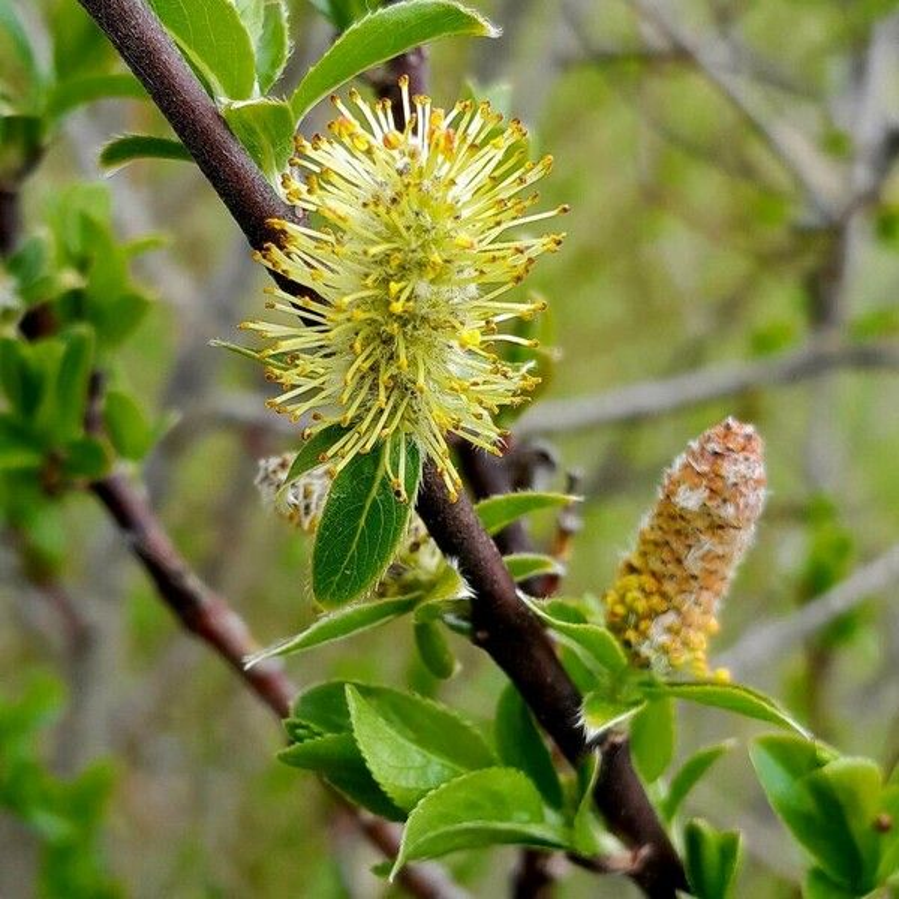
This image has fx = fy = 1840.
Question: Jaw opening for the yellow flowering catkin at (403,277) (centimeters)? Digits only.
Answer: 2.2

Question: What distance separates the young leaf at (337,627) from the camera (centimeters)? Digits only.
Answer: 14.0

